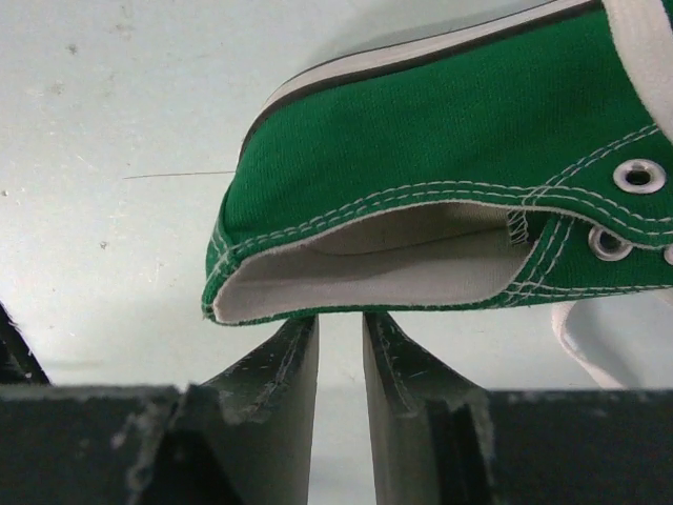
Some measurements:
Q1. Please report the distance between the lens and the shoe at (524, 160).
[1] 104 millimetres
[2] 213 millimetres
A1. [1] 104 millimetres

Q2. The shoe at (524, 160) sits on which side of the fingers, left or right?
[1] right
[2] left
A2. [1] right

